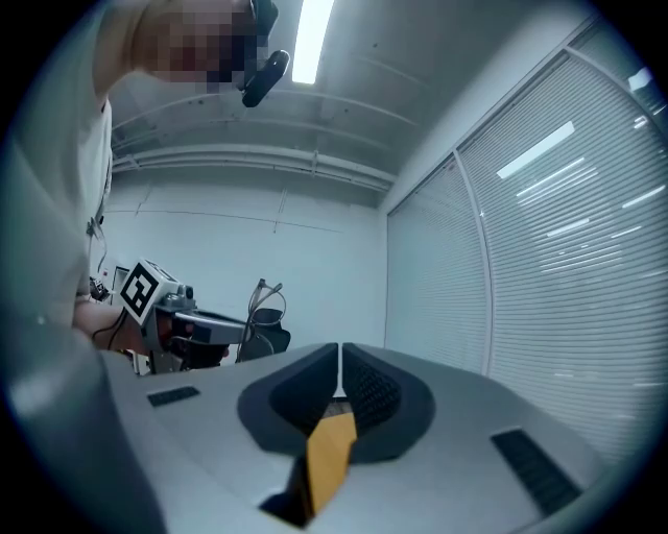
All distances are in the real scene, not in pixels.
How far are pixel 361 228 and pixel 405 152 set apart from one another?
3.545 feet

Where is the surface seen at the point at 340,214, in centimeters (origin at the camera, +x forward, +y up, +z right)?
(203.7, 67.0, 2.9)

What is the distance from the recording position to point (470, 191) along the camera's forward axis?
2.523 feet

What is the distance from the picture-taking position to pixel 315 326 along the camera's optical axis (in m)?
1.661

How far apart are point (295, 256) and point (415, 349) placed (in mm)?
1530

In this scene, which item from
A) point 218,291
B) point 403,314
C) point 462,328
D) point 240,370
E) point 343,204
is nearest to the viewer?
point 240,370

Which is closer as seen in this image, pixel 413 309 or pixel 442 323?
pixel 442 323

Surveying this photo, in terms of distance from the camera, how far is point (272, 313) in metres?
1.305

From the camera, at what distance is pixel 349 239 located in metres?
1.973

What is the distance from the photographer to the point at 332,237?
1935 mm

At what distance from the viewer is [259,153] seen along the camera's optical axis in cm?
146.3

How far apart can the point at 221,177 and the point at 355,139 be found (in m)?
1.940

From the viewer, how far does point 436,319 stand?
37.84 inches

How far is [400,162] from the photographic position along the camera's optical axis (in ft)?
5.320

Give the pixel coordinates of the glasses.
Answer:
[263,306]

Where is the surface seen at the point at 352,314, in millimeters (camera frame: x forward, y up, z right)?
(1765, -578, 158)

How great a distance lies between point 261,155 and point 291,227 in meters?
0.938

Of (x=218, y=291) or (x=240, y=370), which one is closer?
(x=240, y=370)
